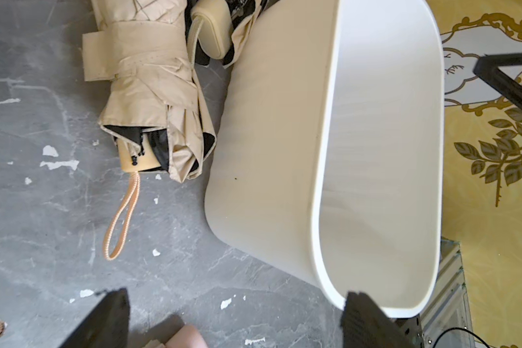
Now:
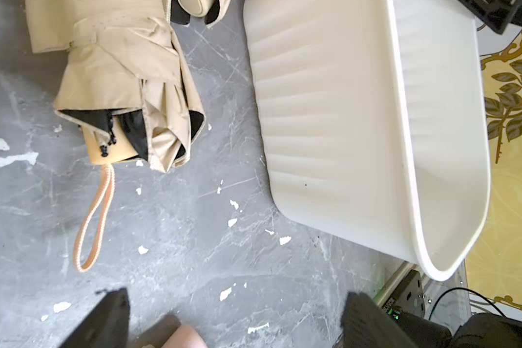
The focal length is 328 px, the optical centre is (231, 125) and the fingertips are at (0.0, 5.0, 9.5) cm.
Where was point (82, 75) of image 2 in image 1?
[123, 99]
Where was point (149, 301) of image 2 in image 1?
[158, 299]
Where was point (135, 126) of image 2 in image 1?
[160, 142]
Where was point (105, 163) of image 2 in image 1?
[133, 170]
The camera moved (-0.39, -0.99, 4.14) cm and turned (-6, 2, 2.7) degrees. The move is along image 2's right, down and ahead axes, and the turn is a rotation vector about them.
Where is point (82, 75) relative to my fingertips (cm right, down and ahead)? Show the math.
Match in image 1: (123, 99)
Lens distortion: small
Corrected for the turn = (123, 99) rotated by (6, -2, -2.7) degrees = (107, 69)
Disparity in x = 107 - 82 = 25 px
Pixels from centre = 107 - 231 = -124 px
Depth = (focal length · move right - pixels from centre · move ahead) / disparity = (328 · (-0.39) - (-124) · 4.14) / 25 = (-127.92 - (-513.36)) / 25 = 385.44 / 25 = 15.4 cm
Right of the camera = (x - centre x) · depth / focal length = (82 - 231) · 15.4 / 328 = -7.0 cm
Down from the camera = (y - centre y) · depth / focal length = (75 - 125) · 15.4 / 328 = -2.3 cm
From the fingertips = (right, down, depth) - fingertips = (-7.0, -2.3, 15.4) - (0.0, 5.0, 9.5) = (-7.0, -7.3, 5.9) cm
Between the fingers? no
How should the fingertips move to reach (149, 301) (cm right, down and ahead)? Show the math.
Match in image 1: (158, 299)
Lens distortion: small
Corrected for the turn = (158, 299) rotated by (6, -2, -2.7) degrees = (157, 262)
Disparity in y = 262 - 301 = -39 px
Pixels from centre = 262 - 125 = 137 px
Depth = (focal length · move down - pixels from centre · move ahead) / disparity = (328 · (-0.99) - 137 · 4.14) / (-39) = (-324.72 - 567.18) / (-39) = -891.9 / (-39) = 22.9 cm
Right of the camera ≈ -5.7 cm
Down from the camera ≈ 11.5 cm
From the fingertips = (right, down, depth) - fingertips = (-5.7, 11.5, 22.9) - (0.0, 5.0, 9.5) = (-5.7, 6.5, 13.4) cm
Between the fingers? no
